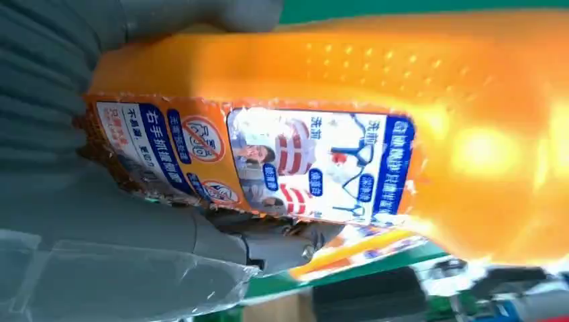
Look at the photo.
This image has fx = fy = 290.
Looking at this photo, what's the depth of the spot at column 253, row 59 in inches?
3 inches
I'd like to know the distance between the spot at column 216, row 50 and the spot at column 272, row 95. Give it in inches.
1 inch
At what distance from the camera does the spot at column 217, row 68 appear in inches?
4 inches
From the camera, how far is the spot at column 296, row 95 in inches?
3 inches
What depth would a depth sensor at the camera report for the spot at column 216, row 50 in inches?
4 inches
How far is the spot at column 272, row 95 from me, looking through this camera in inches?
3 inches
